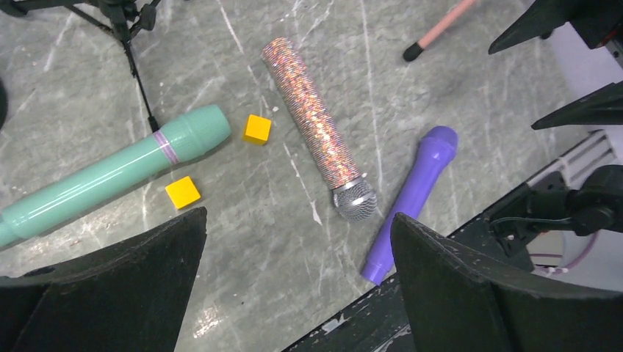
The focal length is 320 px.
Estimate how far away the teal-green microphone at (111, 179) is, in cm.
29.4
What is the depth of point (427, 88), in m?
0.483
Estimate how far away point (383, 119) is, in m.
0.444
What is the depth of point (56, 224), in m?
0.291
